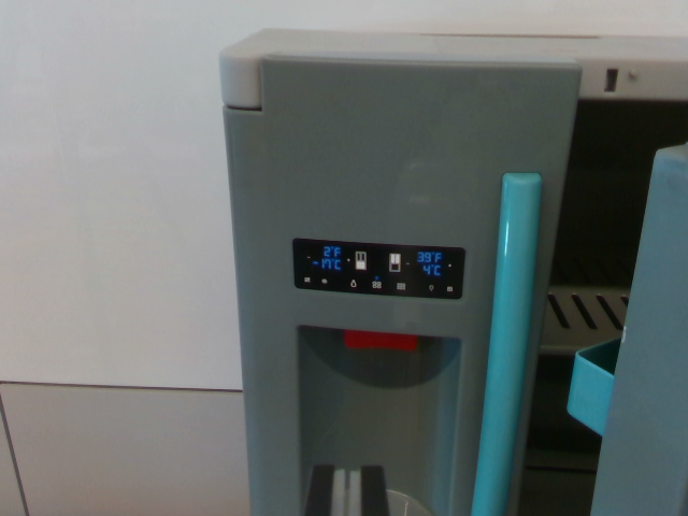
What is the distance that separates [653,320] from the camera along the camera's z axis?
286 millimetres

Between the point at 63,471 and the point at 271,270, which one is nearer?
the point at 271,270

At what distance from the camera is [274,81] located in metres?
0.308

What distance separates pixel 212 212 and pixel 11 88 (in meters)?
0.187

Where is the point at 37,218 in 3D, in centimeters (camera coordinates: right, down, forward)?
(-27.5, -4.1, 58.5)

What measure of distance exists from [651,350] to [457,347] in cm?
10.4

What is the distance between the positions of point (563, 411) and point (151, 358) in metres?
0.410

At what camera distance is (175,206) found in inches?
22.50

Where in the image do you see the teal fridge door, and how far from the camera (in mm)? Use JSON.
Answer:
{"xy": [656, 355], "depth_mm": 288}

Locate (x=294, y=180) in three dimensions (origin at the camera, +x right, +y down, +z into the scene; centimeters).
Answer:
(-2.7, -4.2, 32.6)

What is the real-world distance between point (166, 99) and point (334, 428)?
30.0 cm

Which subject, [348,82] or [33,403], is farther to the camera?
[33,403]

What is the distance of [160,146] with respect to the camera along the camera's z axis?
55.2cm

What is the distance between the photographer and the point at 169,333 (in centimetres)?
62.5

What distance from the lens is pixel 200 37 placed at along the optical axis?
518mm

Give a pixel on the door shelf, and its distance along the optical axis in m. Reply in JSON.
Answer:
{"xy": [592, 388], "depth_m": 0.324}

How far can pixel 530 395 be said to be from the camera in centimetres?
36.1

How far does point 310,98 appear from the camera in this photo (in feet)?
1.016
